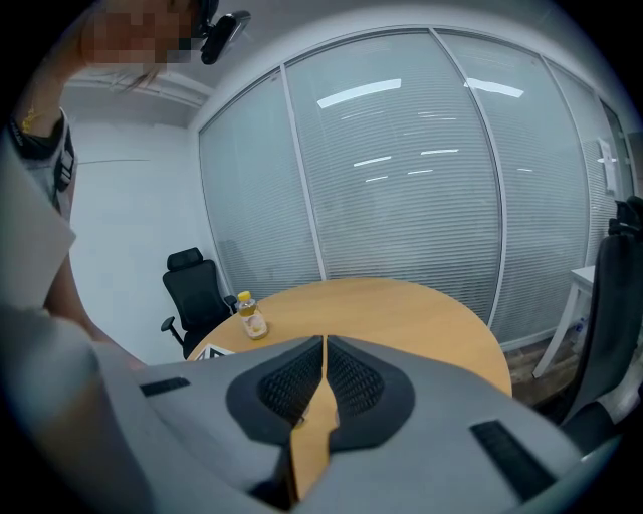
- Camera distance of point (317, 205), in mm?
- 872 mm
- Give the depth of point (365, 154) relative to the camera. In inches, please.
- 27.5 in
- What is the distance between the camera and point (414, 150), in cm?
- 60.6 cm
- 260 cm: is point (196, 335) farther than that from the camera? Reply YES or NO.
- NO
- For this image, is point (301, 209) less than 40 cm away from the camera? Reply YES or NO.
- NO
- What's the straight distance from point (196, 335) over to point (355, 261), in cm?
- 150.0 cm
